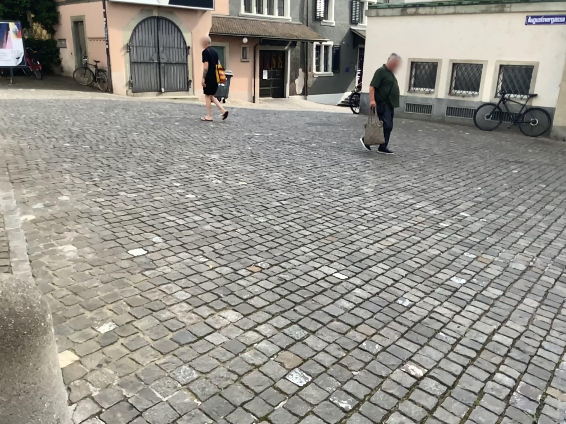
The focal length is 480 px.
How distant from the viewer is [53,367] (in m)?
1.52

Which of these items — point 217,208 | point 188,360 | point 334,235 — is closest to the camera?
point 188,360

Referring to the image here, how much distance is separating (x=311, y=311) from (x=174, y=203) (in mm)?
2168

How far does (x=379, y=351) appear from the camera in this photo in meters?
2.46

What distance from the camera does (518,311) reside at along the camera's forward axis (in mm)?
3042

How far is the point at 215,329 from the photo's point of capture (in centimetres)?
248

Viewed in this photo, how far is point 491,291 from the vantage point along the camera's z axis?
10.8 ft

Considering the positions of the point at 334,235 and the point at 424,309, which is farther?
the point at 334,235

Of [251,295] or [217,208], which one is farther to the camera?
[217,208]

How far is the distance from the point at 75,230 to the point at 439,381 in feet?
9.11

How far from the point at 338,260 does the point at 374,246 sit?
48cm

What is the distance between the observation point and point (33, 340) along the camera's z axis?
1.43 m

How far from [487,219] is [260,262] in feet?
9.18

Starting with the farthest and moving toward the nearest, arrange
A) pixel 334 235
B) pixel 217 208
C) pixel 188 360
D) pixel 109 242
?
pixel 217 208 > pixel 334 235 > pixel 109 242 > pixel 188 360

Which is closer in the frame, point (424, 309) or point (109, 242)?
point (424, 309)

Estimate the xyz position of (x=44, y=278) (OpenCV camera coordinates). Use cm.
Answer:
(-144, 40, 286)

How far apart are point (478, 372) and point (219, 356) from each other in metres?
1.29

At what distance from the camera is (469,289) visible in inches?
130

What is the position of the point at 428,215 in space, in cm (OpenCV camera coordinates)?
(149, 3, 491)

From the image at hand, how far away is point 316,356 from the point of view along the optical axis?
93.0 inches

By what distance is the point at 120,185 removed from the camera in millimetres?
4916

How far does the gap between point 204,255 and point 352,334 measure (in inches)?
50.2

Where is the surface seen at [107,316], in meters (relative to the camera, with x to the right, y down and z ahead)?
(-0.93, 0.55, 2.51)
